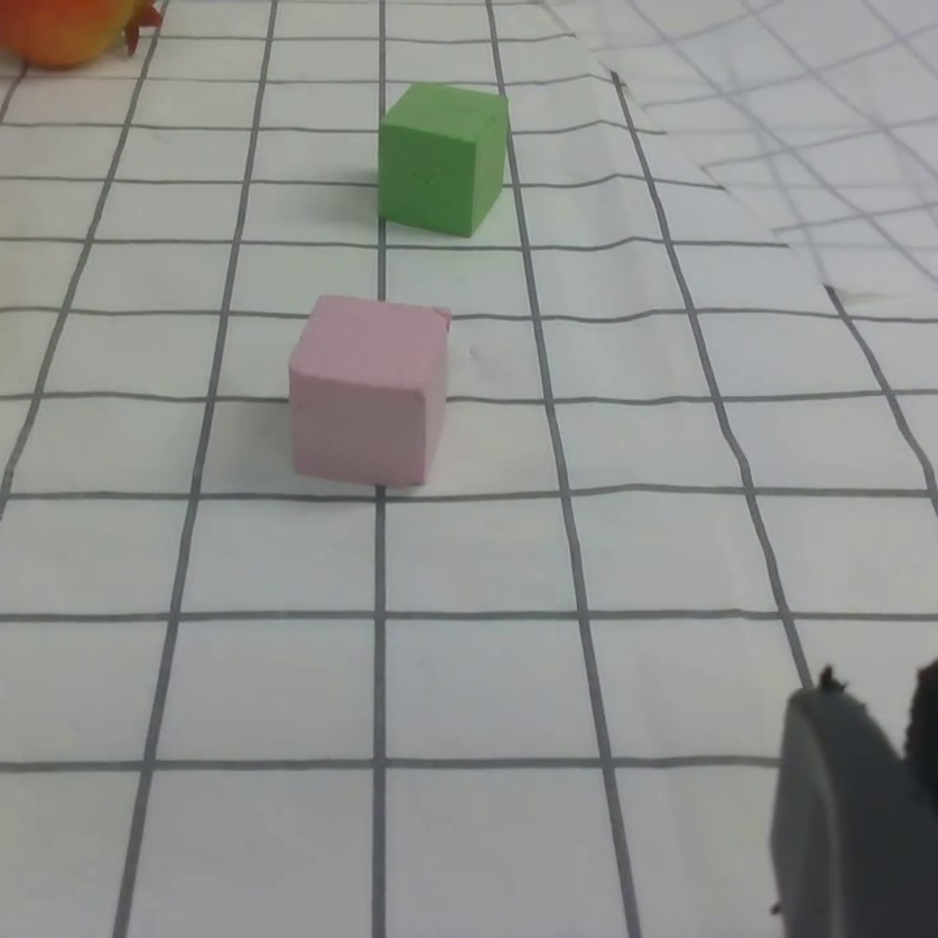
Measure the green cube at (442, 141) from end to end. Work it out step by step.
Real size ≈ 4.7 cm
Edge pixels: (428, 230), (452, 87)
Apparent size = √((452 − 428)² + (230 − 87)²) = 145 px
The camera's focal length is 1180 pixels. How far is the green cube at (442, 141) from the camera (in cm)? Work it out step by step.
Depth = focal length × real size / apparent size = 1180 × 4.7 / 145 = 38.2 cm
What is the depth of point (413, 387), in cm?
28.2
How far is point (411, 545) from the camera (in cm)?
28.9
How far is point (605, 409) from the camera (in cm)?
32.7
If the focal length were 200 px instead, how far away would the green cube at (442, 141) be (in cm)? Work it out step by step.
Depth = focal length × real size / apparent size = 200 × 4.7 / 145 = 6.5 cm
